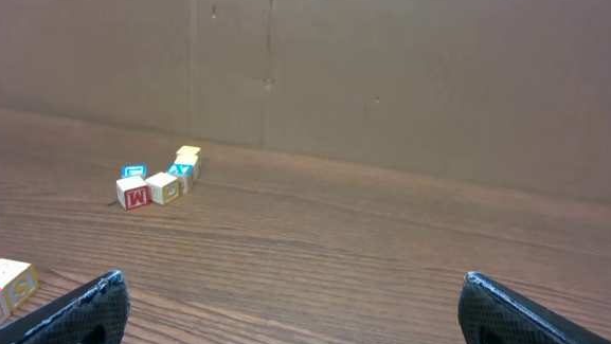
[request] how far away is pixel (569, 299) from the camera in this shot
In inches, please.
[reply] Roughly 14.7 inches.
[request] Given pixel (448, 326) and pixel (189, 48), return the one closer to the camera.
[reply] Pixel (448, 326).
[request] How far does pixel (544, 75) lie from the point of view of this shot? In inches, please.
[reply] Roughly 20.6 inches.
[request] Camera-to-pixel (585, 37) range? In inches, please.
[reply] Roughly 19.5 inches.
